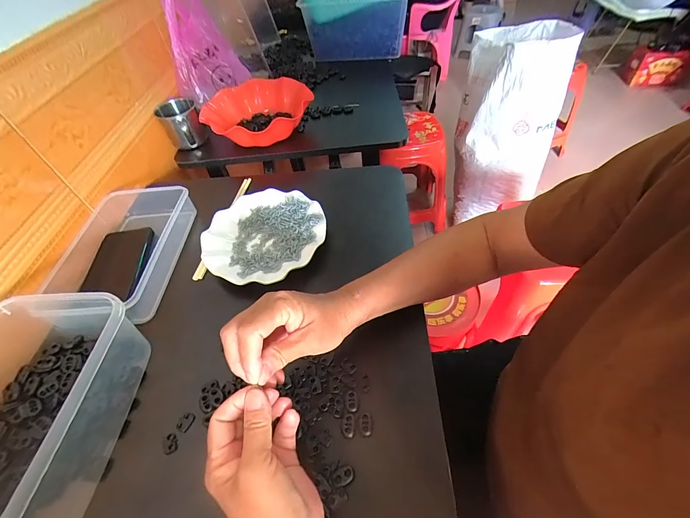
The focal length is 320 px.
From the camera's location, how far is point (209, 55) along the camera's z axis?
755 mm

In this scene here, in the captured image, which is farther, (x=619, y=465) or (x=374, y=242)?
(x=374, y=242)

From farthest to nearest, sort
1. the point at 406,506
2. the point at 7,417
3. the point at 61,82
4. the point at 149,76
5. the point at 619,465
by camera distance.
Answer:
1. the point at 149,76
2. the point at 61,82
3. the point at 7,417
4. the point at 406,506
5. the point at 619,465

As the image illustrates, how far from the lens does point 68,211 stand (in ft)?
1.576

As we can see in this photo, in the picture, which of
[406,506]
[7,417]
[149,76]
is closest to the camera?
[406,506]

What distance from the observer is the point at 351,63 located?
3.089 ft

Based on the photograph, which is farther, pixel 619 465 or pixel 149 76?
pixel 149 76

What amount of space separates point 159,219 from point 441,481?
1.874 ft

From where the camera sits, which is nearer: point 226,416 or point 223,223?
point 226,416

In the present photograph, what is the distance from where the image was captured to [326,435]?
1.041 ft

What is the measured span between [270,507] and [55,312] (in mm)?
357

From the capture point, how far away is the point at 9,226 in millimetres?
397

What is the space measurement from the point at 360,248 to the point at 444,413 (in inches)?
9.95

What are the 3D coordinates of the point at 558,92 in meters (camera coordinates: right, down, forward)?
(0.668, -0.521, 1.011)

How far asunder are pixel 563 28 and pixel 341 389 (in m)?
1.240

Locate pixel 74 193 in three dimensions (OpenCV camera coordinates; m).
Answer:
(-0.412, -0.100, 0.491)

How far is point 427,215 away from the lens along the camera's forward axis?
1416mm

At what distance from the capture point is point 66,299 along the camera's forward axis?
14.14 inches

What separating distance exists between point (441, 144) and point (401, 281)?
41.58 inches

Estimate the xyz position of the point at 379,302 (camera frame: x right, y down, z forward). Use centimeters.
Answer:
(3.6, 4.5, 33.2)

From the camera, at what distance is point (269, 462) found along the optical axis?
0.747ft

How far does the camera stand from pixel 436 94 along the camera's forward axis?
2.263m

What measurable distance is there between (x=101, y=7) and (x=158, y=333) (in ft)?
1.925
